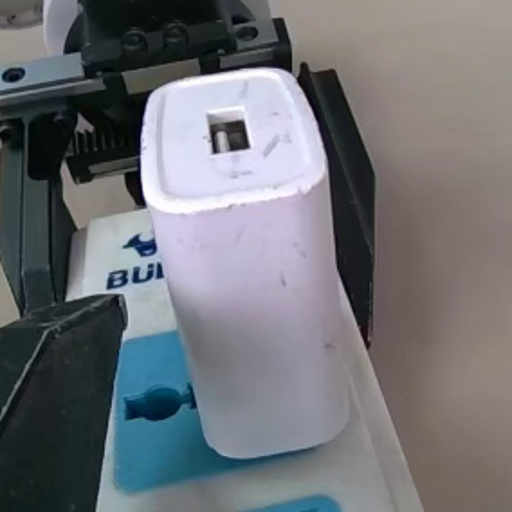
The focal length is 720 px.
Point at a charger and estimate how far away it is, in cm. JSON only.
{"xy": [249, 258], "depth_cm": 9.2}
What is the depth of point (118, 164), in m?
0.176
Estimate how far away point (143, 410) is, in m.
0.119
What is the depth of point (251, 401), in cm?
10.2
